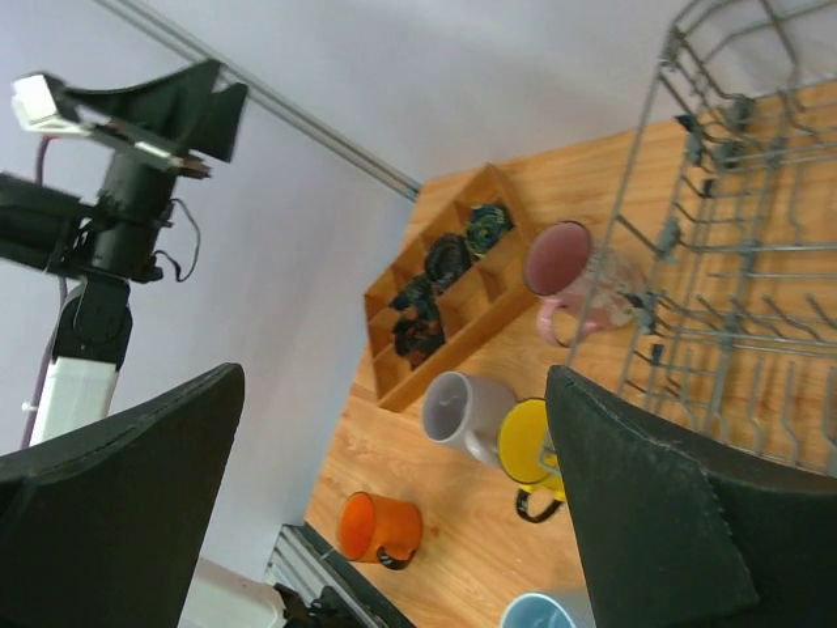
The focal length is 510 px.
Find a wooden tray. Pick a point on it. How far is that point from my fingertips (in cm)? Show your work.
Where the fingertips would meet: pixel (392, 377), depth ≈ 14.9 cm
Wooden tray: pixel (489, 295), depth ≈ 72.1 cm
Forward = object depth − fingertip depth = 72.1 − 14.9 = 57.2 cm
Right of the fingertips ≈ 11.3 cm
Down from the fingertips ≈ -4.2 cm
Straight-line distance = √(forward² + right² + down²) = √(57.2² + 11.3² + (-4.2)²) = 58.5 cm
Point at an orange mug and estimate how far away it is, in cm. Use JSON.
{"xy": [379, 530], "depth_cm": 65.0}
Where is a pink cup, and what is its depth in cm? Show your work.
Location: (565, 254)
Opposite edges: (561, 223), (601, 330)
Apparent span = √((601 − 561)² + (330 − 223)²) = 114 px
Actual span ≈ 13.2 cm
Distance = focal length × actual span ÷ apparent span = 510 × 13.2 ÷ 114 = 59.1 cm
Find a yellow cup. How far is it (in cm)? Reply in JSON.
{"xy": [525, 428], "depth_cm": 54.2}
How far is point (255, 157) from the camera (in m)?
0.918
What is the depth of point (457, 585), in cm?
62.4
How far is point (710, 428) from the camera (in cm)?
46.7
